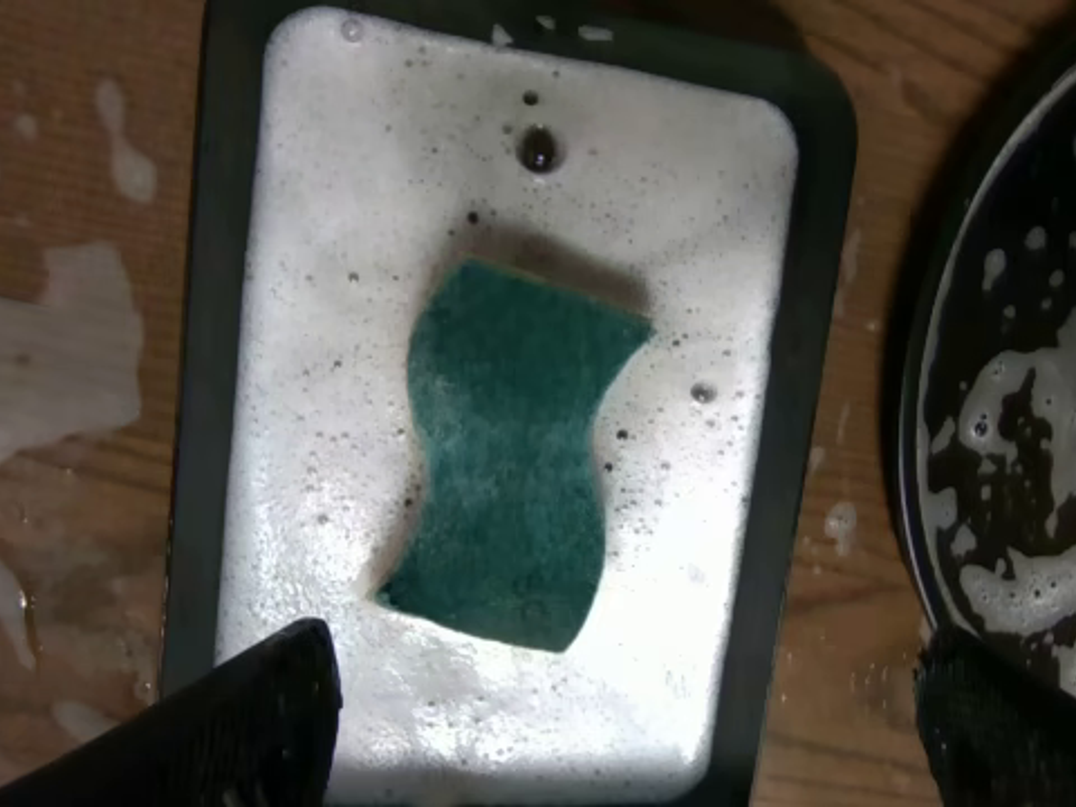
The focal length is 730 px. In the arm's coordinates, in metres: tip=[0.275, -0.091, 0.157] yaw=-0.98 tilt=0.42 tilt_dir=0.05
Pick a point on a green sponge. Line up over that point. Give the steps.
Green sponge: pixel (518, 449)
Spot straight below the gripper: (526, 467)
Offset right in the picture ≈ -0.002 m
Offset up in the picture ≈ 0.005 m
Picture right, in the arm's axes = (cos(yaw), sin(yaw)) = (cos(-0.98), sin(-0.98)) = (0.557, -0.830)
Picture up, in the arm's axes = (-sin(yaw), cos(yaw)) = (0.830, 0.557)
Move = offset right · picture right + offset up · picture up = -0.002 · (0.557, -0.830) + 0.005 · (0.830, 0.557) = (0.003, 0.004) m
Goal = tip + move = (0.275, -0.091) + (0.003, 0.004) = (0.278, -0.087) m
Distance to move = √(0.003² + 0.004²) = 0.005 m
Already lined up (within 0.02 m)? 0.005 < 0.02, so yes
